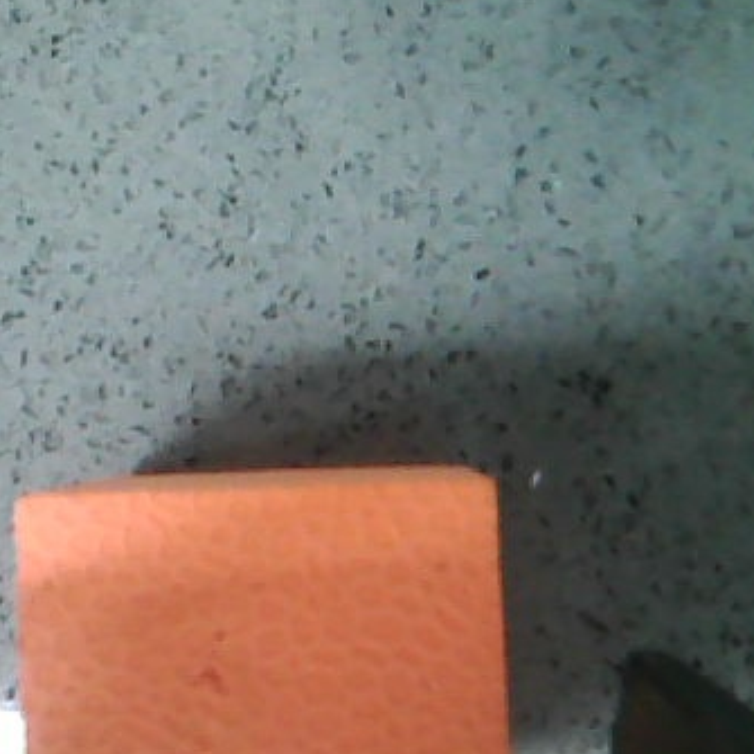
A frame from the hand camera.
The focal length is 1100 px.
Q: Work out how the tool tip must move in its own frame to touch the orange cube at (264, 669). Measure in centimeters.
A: right: 0.1 cm / up: 0.1 cm / forward: 1.4 cm
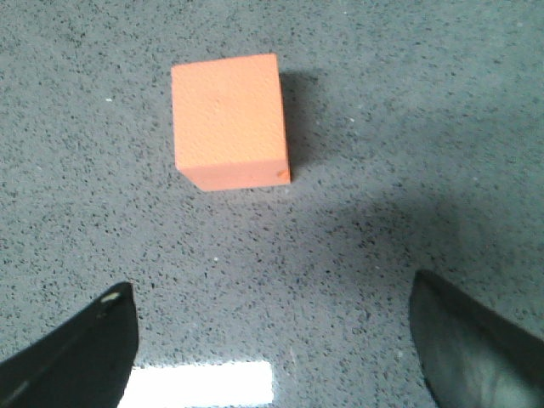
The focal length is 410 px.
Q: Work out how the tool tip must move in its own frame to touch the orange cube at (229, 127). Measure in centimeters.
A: left: 2.3 cm / up: 2.6 cm / forward: 12.6 cm
